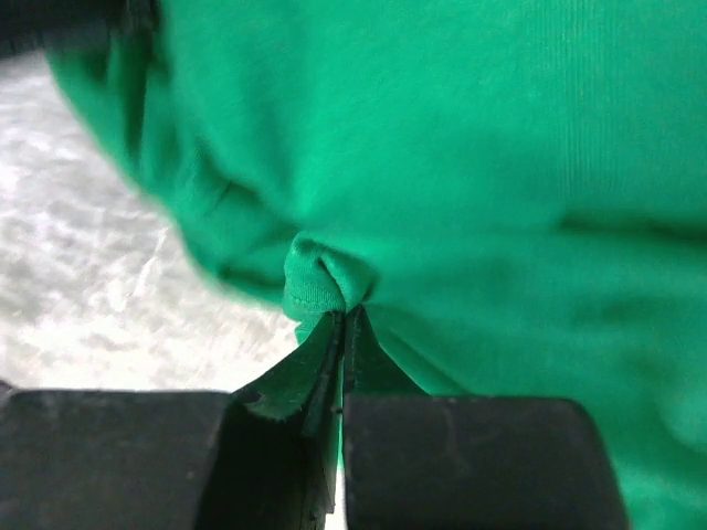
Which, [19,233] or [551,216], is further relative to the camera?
[19,233]

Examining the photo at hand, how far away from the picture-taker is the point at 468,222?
0.439 ft

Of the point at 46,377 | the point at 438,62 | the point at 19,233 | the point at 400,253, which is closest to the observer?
the point at 438,62

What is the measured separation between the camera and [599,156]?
0.117 metres

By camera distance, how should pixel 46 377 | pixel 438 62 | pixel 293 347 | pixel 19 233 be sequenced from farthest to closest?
1. pixel 46 377
2. pixel 19 233
3. pixel 293 347
4. pixel 438 62

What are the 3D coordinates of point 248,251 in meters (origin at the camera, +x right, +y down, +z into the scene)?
(-0.045, -0.005, 0.169)

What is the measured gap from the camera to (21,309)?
254 mm

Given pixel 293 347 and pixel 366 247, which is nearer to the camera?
pixel 366 247

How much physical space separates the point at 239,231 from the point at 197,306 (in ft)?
0.201

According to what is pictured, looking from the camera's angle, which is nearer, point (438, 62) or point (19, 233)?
point (438, 62)

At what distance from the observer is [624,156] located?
11.5 cm

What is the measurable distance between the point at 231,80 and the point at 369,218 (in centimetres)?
5.8

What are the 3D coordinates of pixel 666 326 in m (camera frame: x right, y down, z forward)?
(0.095, 0.020, 0.134)

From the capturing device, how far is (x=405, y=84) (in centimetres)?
12.0

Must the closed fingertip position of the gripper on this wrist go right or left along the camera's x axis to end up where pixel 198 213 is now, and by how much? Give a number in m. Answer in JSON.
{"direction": "left", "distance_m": 0.057}

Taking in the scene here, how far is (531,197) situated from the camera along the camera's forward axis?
4.95 inches

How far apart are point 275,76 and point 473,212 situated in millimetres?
71

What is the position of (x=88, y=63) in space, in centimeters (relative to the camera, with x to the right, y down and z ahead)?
(-8.8, -6.5, 13.9)

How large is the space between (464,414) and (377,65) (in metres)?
0.109

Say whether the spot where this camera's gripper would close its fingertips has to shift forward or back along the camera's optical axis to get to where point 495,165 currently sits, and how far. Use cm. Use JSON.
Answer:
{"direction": "back", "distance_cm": 2.6}

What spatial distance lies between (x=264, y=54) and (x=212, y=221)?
6.6cm

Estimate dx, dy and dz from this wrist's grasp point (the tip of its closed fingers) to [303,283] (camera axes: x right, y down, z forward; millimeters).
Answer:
(-15, -11, 1)

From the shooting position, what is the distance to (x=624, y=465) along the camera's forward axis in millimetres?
160

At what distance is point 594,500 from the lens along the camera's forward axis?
2.9cm

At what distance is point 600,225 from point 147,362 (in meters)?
0.229

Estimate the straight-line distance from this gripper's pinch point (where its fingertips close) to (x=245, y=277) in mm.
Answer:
55

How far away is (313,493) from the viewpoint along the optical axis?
68mm
